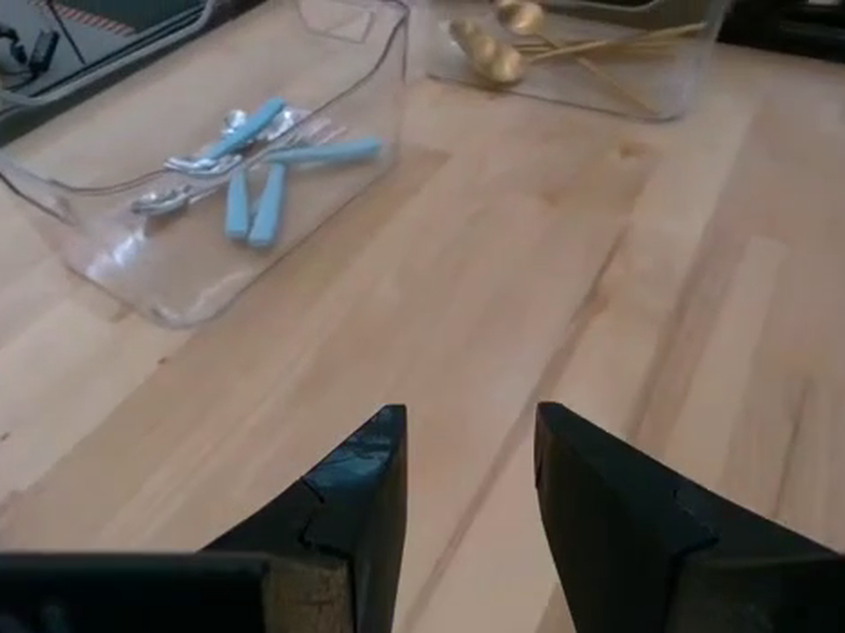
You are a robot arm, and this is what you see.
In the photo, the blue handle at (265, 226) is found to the left of the gripper.
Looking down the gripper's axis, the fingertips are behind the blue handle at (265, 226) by 0.30 m.
